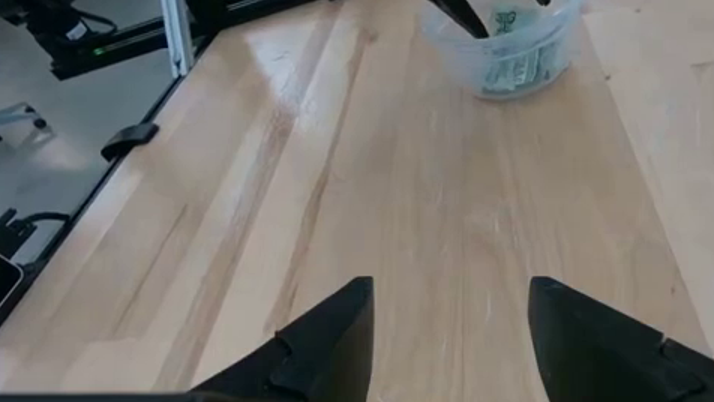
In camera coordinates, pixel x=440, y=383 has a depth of 8.0 in.
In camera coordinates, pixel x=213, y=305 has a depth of 11.5 in.
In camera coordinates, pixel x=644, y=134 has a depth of 10.1 in.
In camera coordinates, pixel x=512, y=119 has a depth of 12.2 in.
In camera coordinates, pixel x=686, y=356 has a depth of 2.5 in.
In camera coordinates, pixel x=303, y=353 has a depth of 2.8 in.
